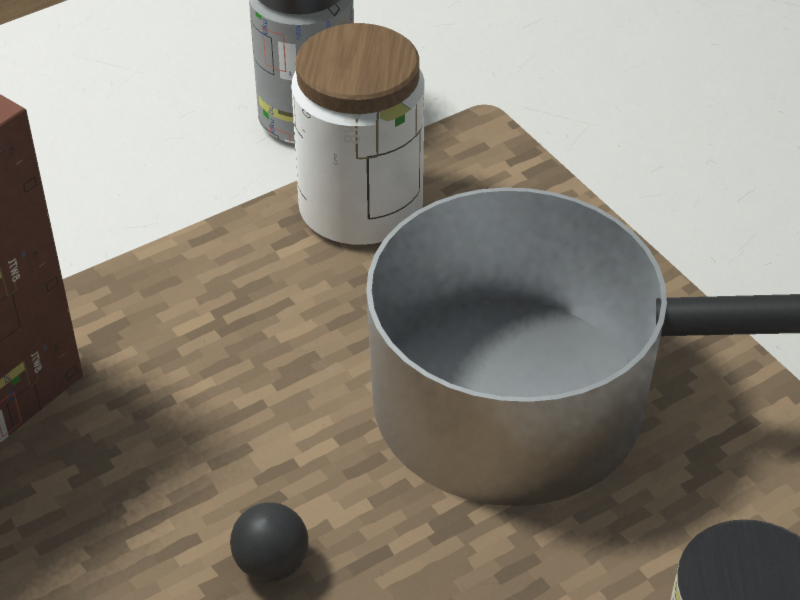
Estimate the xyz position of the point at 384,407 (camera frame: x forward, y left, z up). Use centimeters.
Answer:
(92.4, 0.9, -6.2)

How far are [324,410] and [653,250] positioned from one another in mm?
256

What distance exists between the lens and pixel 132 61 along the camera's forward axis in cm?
120.5

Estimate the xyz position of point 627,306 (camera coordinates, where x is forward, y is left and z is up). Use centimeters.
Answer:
(96.6, -13.8, -0.4)

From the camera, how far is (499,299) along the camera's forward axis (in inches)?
40.34

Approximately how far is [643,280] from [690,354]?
0.09 metres

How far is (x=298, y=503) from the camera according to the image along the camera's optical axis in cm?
91.6

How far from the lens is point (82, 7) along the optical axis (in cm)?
125.3

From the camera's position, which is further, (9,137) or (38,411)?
(38,411)

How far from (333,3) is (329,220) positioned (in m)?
0.14

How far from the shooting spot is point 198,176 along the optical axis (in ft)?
3.65

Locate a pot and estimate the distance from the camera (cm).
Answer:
(526,333), 100.4 cm

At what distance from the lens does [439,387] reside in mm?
857

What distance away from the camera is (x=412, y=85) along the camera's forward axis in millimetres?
992

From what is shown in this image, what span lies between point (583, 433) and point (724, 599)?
159 millimetres

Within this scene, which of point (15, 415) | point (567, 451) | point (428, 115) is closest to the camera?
point (567, 451)

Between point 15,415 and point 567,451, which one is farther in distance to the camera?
point 15,415

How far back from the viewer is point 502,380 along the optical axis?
0.98 metres

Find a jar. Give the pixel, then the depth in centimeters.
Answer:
(358, 132), 98.8 centimeters
